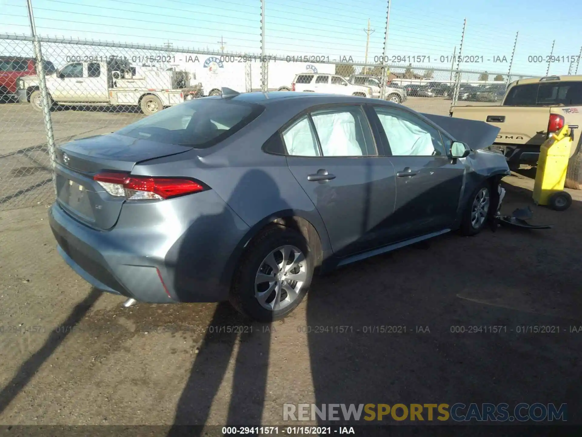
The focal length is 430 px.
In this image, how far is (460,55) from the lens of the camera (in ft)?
35.1

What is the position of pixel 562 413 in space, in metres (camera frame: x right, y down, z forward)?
(1.51, 1.09, 2.42)

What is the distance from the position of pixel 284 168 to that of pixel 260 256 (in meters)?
0.64

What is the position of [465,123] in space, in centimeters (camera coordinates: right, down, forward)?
(258, -140, 642)

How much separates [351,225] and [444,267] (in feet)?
4.21

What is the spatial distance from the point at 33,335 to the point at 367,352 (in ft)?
7.54

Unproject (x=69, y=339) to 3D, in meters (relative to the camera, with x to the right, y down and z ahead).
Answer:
(-1.52, 0.83, 2.98)

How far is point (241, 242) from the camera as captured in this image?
2807mm

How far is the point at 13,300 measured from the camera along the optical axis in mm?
3451

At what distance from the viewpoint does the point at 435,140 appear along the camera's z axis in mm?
4332

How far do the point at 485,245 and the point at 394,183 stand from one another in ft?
5.72

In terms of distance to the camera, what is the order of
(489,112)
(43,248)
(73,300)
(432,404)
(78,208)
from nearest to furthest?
(432,404)
(78,208)
(73,300)
(43,248)
(489,112)

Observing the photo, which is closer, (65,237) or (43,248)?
(65,237)

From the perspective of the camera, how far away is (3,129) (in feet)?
42.6

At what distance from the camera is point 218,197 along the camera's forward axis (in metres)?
2.69

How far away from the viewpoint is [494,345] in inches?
118

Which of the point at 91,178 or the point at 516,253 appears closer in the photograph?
the point at 91,178

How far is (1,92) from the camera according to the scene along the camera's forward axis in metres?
13.4

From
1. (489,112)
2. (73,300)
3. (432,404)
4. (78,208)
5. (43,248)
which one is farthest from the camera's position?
(489,112)

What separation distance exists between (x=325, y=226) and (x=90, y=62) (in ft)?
27.2

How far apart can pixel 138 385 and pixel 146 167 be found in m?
1.29

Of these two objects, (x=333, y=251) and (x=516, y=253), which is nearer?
(x=333, y=251)

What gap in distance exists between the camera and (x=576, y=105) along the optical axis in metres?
7.13
